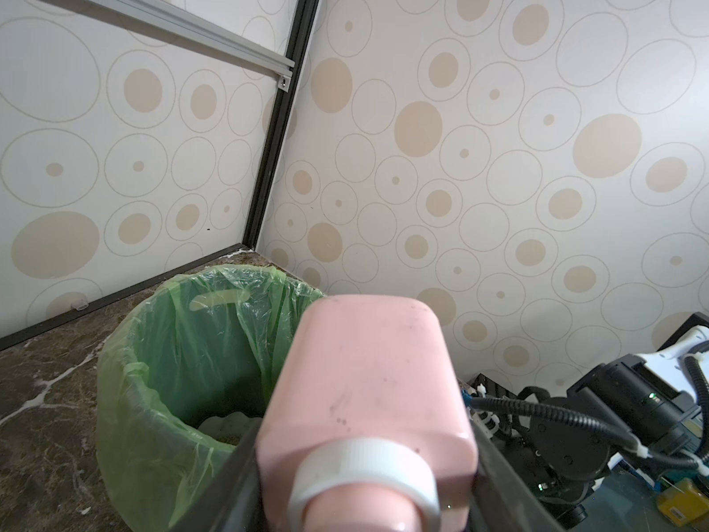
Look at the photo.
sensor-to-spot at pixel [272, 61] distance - 61.9 cm.
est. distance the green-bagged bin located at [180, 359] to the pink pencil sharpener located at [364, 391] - 29.6 cm.
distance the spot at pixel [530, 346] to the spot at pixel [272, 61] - 83.1 cm.
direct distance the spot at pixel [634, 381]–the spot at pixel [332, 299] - 33.8 cm.
